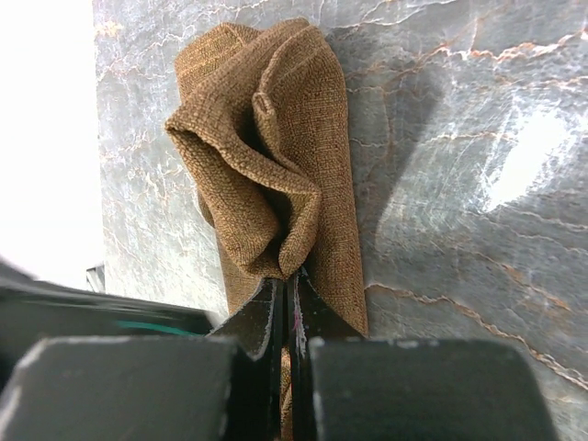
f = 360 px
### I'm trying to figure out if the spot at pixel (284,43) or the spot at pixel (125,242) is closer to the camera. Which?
the spot at pixel (284,43)

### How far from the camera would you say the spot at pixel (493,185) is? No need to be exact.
~0.10 m

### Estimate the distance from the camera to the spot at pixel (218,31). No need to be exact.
~0.16 m

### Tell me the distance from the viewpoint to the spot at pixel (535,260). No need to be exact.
~0.10 m

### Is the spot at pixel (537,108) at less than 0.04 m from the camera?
nope

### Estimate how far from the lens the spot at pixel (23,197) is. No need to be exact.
~0.42 m

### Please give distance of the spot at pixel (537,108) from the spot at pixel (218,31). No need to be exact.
~0.13 m

